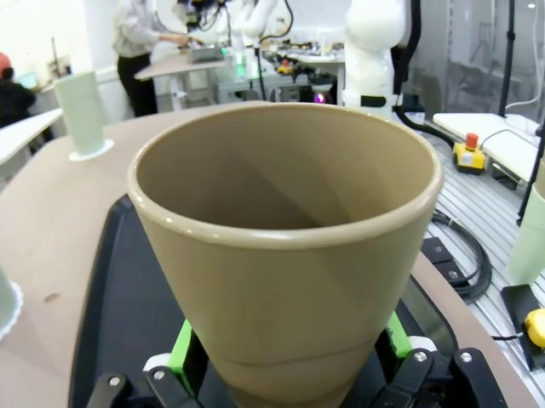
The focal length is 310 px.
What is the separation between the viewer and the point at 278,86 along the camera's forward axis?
6.422 feet

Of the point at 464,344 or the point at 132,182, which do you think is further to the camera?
the point at 464,344

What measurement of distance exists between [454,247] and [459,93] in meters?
3.321

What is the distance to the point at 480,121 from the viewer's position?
865 millimetres

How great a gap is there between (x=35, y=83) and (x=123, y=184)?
392.9 centimetres

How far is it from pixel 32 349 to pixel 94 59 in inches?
141.21

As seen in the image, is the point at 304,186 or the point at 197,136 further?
the point at 304,186

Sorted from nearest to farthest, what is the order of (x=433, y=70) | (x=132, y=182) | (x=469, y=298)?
1. (x=132, y=182)
2. (x=469, y=298)
3. (x=433, y=70)

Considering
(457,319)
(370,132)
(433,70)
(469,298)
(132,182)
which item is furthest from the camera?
(433,70)

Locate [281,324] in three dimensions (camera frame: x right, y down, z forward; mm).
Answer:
(2, 25, 65)

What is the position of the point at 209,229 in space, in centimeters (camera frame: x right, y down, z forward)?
(-1.2, 0.4, 5.7)

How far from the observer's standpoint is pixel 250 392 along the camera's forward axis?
99 mm

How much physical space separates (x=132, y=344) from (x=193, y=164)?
168mm

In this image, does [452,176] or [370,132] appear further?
[452,176]

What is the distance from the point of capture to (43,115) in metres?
1.041

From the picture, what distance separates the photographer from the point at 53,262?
0.905ft

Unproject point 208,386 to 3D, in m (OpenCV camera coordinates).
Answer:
(-0.041, 0.114, 0.174)

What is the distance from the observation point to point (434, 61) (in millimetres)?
2991

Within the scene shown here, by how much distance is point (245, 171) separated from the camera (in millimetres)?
121

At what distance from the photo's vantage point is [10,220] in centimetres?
34.7

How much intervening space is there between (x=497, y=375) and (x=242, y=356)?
0.660ft

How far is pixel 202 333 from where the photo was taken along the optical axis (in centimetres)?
8.2

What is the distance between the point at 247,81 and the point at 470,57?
2.448 m
